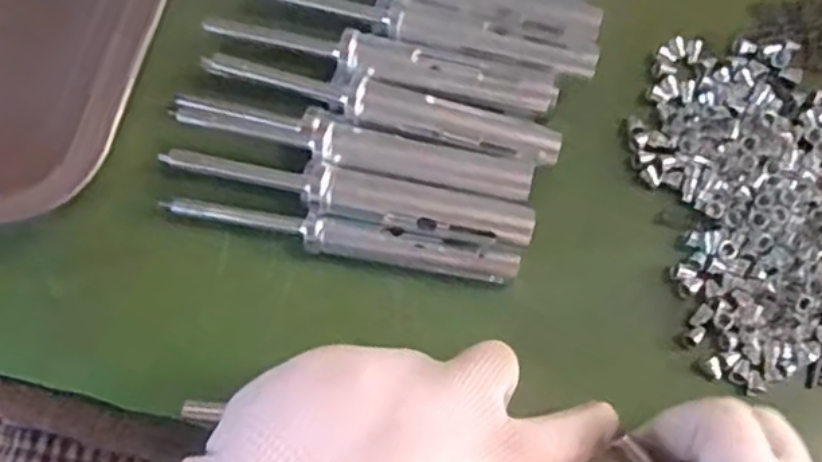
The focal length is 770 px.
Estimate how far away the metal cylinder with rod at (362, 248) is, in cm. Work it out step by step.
Opposite edges: (160, 206), (518, 272)
Real size: about 14.9 cm
Size in pixels = sqrt((518 - 160)^2 + (272 - 206)^2) = 364 px
Distance = focal length * real size / size in pixels = 770 * 14.9 / 364 = 31.5 cm
